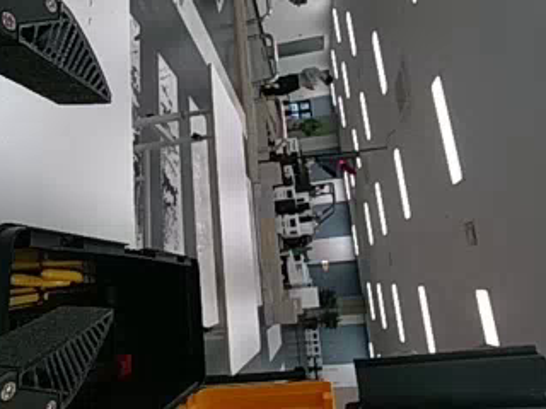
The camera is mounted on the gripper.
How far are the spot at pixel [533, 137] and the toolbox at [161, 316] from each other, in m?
3.15 metres
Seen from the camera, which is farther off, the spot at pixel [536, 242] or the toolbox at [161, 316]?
the spot at pixel [536, 242]
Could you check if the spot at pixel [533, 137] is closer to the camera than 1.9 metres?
no
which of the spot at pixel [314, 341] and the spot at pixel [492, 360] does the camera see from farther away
the spot at pixel [314, 341]
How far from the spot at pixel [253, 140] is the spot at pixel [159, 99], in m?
4.00 metres
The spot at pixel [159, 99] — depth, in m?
2.78 metres
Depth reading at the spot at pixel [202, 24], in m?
4.41 metres
